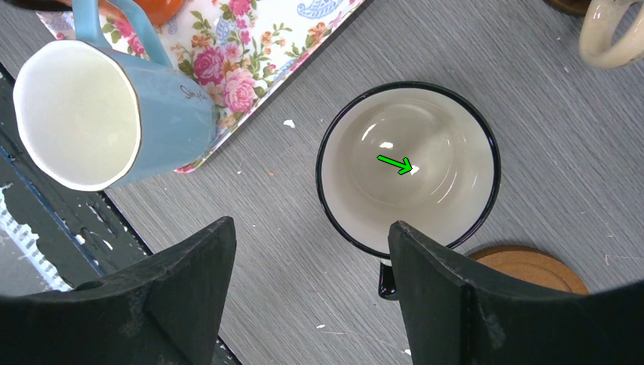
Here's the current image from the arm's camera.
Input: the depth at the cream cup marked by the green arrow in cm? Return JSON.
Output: {"result_cm": 25.2}
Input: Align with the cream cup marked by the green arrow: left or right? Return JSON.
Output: {"result": "right"}
